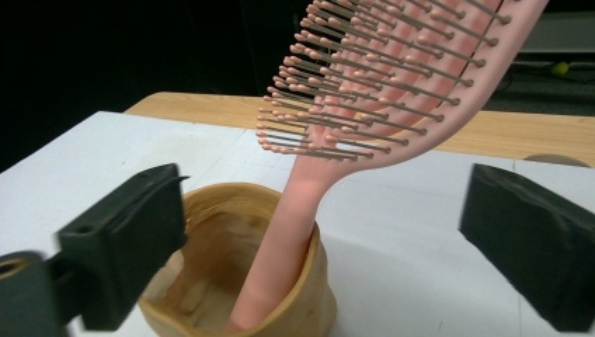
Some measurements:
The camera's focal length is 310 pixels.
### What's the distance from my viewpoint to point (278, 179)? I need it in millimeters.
Around 253 mm.

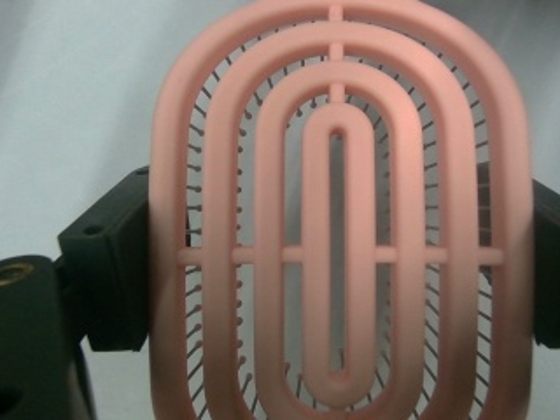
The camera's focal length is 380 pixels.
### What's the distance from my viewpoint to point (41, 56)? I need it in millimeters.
Around 151 mm.

